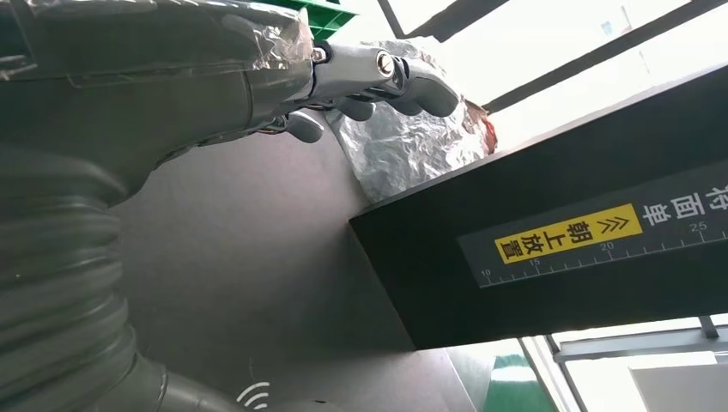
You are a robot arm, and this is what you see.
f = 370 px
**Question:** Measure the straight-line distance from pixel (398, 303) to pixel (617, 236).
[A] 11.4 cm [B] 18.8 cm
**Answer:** [B] 18.8 cm

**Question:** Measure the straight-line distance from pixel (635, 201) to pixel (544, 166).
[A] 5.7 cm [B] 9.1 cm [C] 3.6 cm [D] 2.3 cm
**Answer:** [A] 5.7 cm

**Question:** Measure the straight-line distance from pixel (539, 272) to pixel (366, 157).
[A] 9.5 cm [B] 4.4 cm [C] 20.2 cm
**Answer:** [C] 20.2 cm

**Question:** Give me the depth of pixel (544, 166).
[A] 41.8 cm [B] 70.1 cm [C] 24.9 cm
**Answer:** [C] 24.9 cm

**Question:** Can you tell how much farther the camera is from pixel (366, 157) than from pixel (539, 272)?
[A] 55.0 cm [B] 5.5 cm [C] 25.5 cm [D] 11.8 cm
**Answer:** [D] 11.8 cm

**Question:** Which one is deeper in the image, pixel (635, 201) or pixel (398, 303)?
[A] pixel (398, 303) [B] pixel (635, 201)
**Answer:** [A] pixel (398, 303)

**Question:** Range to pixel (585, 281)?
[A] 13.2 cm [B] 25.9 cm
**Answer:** [B] 25.9 cm

